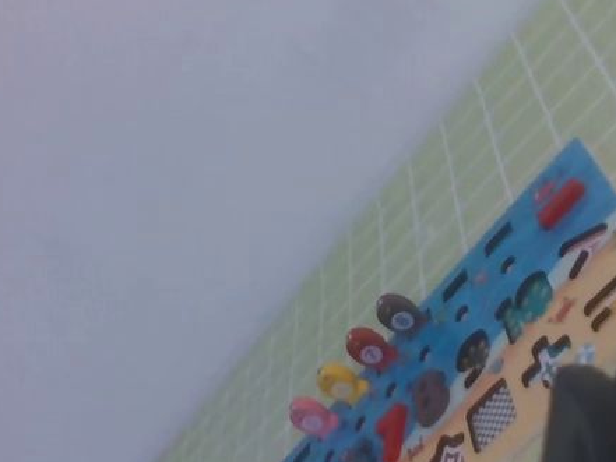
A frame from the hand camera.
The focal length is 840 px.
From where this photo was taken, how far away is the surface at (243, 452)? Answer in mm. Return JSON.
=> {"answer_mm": 798}
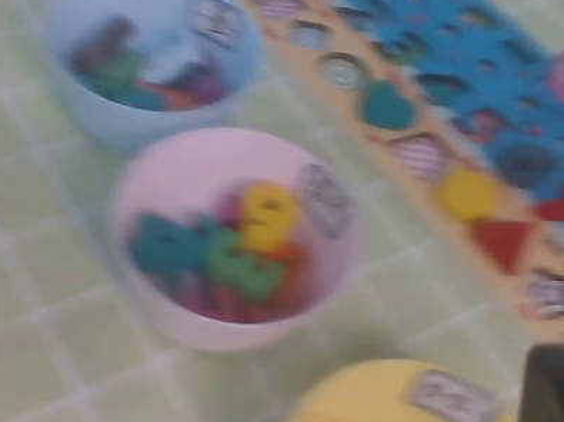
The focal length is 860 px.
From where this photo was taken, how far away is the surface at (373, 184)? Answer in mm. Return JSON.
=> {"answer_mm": 509}
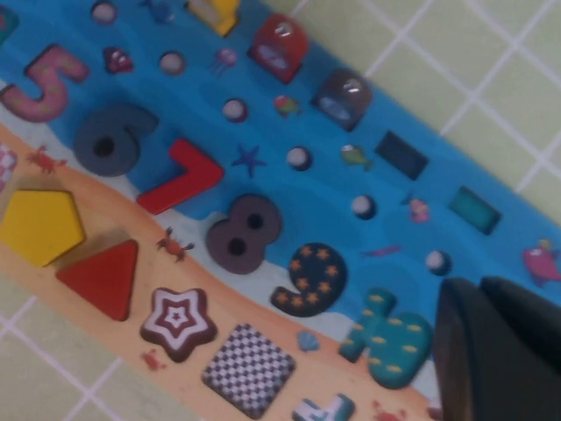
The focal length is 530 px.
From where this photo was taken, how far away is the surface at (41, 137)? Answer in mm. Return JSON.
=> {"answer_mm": 263}
